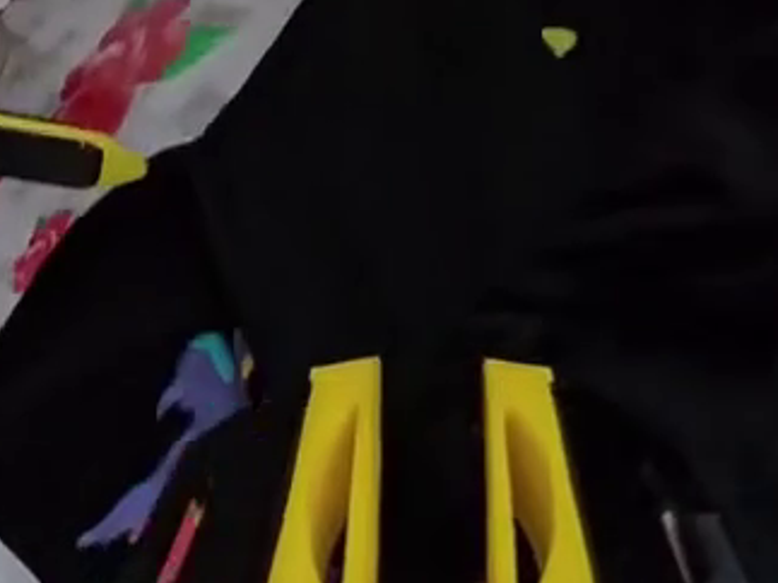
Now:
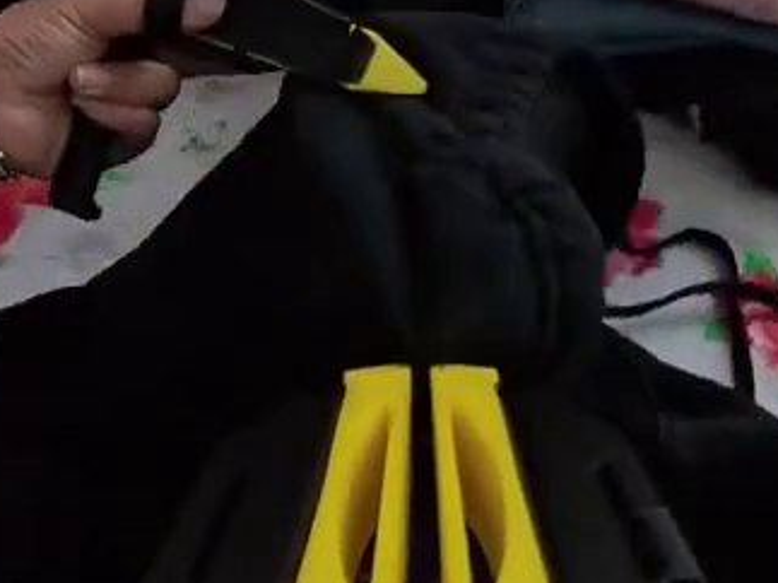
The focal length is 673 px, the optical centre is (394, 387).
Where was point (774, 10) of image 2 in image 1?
out of view
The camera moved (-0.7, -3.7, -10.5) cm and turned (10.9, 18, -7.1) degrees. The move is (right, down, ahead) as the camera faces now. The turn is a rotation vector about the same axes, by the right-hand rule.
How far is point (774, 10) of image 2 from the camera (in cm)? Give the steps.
Match in image 1: out of view, so can't triangulate
Depth by eye ≈ 43.9 cm
